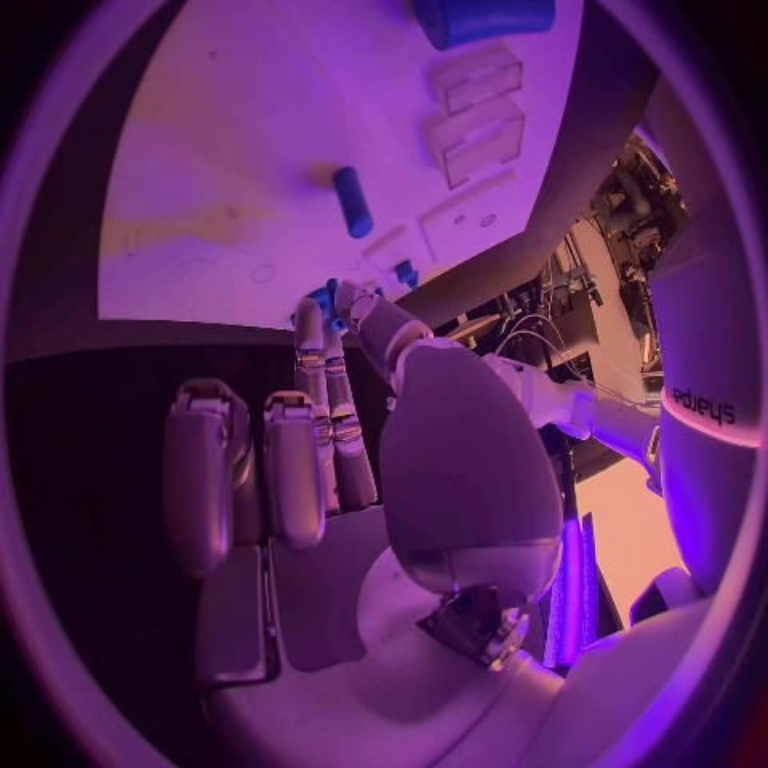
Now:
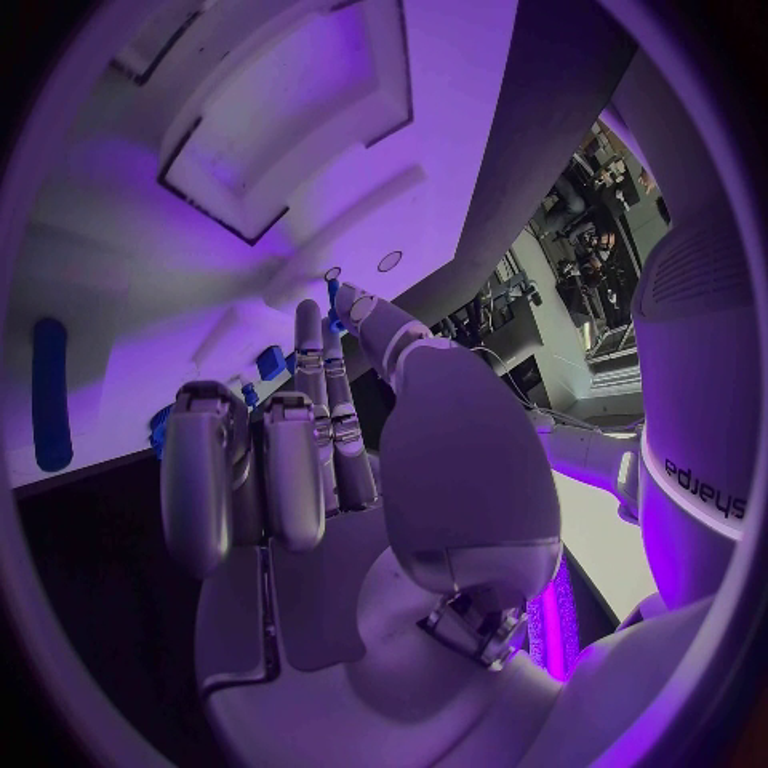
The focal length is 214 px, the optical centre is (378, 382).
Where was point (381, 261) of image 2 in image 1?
[483, 219]
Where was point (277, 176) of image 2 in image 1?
[468, 165]
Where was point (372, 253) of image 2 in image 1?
[480, 212]
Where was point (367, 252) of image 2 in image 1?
[479, 211]
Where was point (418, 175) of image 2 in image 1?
[513, 174]
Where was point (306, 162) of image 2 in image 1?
[479, 163]
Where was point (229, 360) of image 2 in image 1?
[379, 262]
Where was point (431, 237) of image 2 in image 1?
[512, 211]
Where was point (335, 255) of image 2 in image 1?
[464, 208]
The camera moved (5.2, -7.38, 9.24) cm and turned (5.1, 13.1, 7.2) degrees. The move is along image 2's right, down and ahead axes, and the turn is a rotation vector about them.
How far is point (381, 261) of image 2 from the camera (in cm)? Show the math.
In image 1: (483, 219)
Lens distortion: too large to triangulate
Estimated depth ≈ 15.1 cm
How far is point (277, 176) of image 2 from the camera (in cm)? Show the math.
In image 1: (468, 165)
Lens distortion: too large to triangulate
Estimated depth ≈ 4.9 cm
